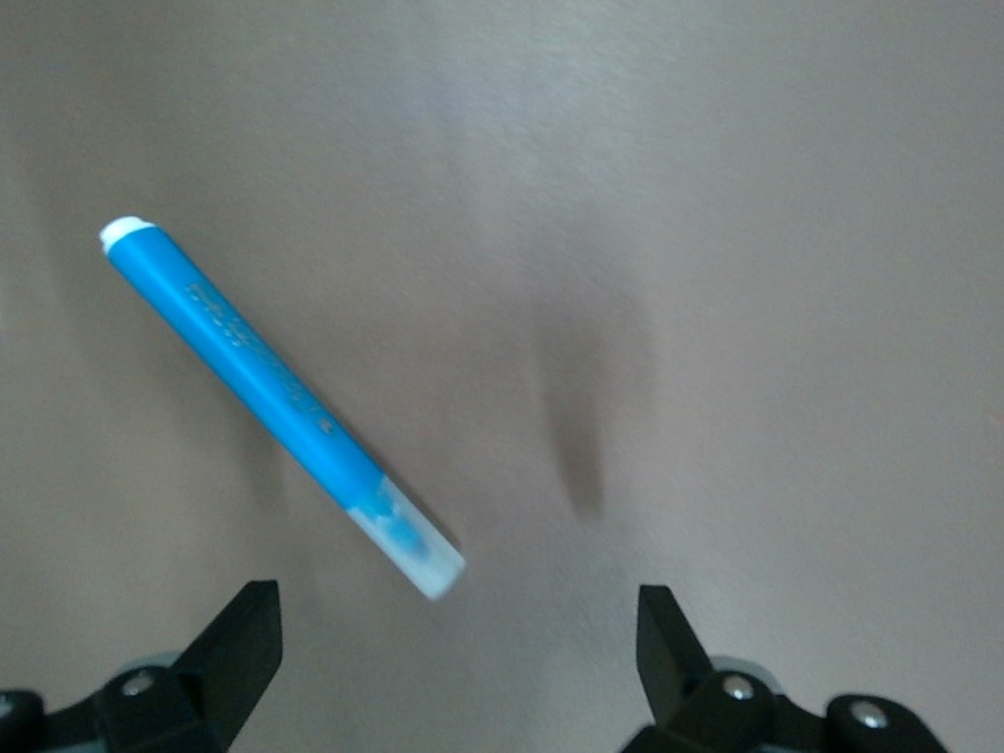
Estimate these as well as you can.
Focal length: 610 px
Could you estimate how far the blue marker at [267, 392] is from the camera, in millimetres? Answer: It's roughly 157 mm from the lens.
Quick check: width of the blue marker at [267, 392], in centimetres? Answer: It measures about 1.5 cm.
